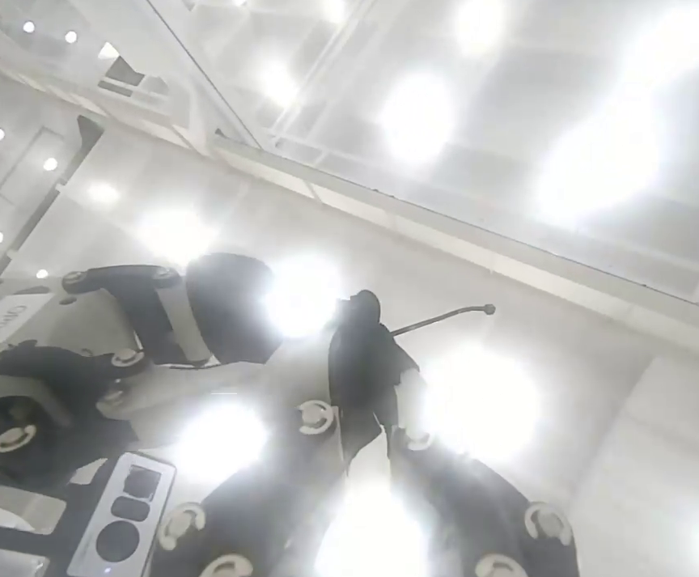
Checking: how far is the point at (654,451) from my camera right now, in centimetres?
352.0cm
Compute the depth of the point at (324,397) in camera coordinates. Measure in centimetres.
10.0cm
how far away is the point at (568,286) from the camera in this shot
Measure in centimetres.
381.8cm
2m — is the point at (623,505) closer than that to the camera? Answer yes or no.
no
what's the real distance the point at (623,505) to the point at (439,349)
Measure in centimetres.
261.2cm
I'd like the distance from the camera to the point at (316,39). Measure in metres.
5.262m
